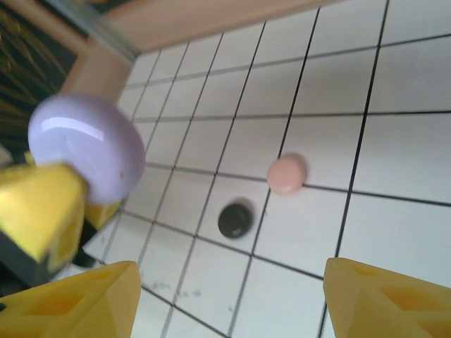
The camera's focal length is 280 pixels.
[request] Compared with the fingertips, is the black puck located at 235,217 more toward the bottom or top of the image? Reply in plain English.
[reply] The black puck located at 235,217 is nearer the top of the image than the fingertips.
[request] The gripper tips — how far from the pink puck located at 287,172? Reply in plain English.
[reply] I estimate 10.5 inches.
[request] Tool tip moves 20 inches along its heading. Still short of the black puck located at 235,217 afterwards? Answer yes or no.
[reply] No.
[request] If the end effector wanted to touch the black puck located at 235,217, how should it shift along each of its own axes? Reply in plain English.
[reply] Move the gripper 0.4 inches right, 5.7 inches down and 9.2 inches forward.
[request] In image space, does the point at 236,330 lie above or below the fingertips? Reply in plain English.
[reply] In the picture, the point at 236,330 is below the fingertips.
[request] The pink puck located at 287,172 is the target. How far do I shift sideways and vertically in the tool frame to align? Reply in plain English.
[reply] To line the gripper up with the pink puck located at 287,172 in its own frame, it should move 2.9 inches right and 3.3 inches down.
